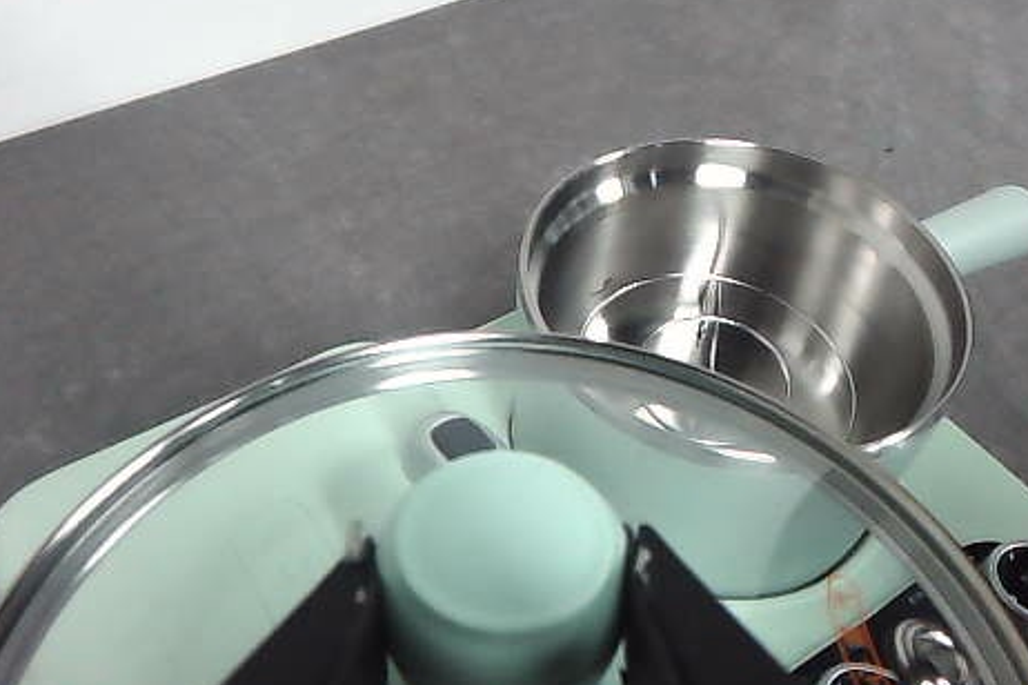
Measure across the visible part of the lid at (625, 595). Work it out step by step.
Physical size ≈ 15.3 cm
Edges: (8, 589), (998, 599)
Size in the image = sqrt((998 - 8)^2 + (599 - 589)^2) = 990 px
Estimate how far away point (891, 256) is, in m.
0.39
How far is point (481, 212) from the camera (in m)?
0.58
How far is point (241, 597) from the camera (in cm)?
32.2
